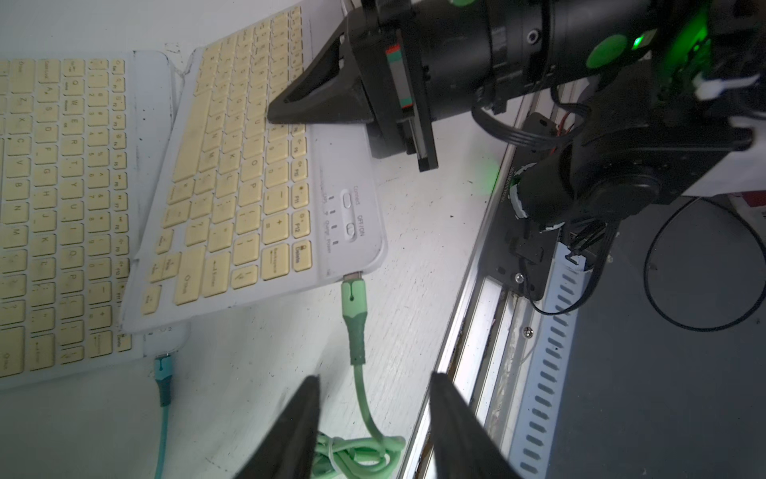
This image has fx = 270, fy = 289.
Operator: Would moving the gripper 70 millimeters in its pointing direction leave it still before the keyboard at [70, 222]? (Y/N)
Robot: Y.
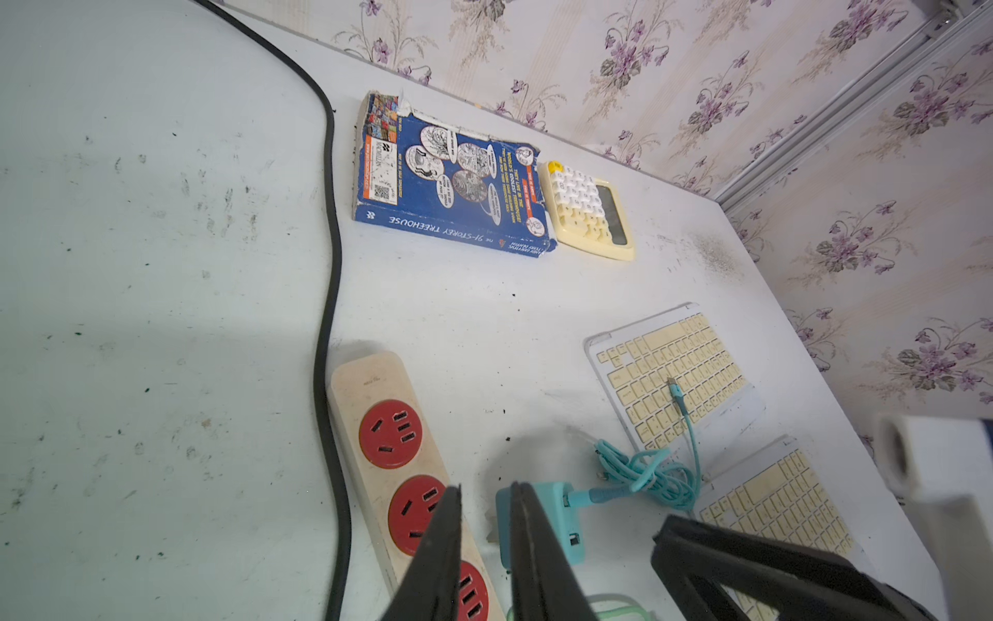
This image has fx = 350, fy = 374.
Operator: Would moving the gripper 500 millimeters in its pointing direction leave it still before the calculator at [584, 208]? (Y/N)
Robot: N.
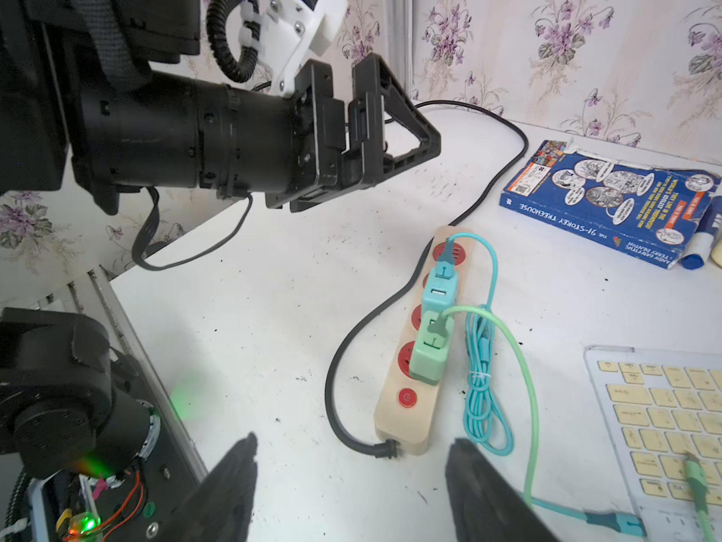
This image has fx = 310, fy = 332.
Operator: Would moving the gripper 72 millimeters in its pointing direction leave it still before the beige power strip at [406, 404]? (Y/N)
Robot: Y.
